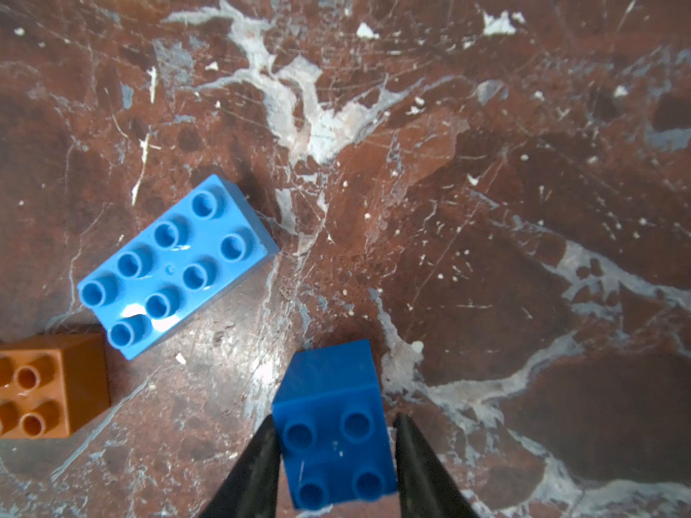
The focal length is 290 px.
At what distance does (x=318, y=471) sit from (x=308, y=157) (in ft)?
0.326

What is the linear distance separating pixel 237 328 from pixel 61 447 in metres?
0.097

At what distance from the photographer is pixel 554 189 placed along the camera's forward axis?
116mm

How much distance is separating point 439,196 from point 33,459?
20.8cm

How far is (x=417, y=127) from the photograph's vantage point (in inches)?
4.53

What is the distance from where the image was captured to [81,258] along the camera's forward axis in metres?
0.119

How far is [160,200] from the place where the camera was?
117 mm

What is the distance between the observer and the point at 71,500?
0.127m

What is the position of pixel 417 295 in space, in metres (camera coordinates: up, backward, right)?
(-0.014, -0.119, 0.029)

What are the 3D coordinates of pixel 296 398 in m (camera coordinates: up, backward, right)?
(-0.037, -0.082, -0.014)

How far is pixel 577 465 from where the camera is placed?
124 millimetres

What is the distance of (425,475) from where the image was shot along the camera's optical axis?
0.070 meters

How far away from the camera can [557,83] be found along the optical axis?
0.374 ft

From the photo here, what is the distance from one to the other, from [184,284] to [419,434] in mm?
85

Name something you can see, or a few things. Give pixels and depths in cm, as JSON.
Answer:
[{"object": "short blue brick", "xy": [334, 426], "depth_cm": 8.2}]
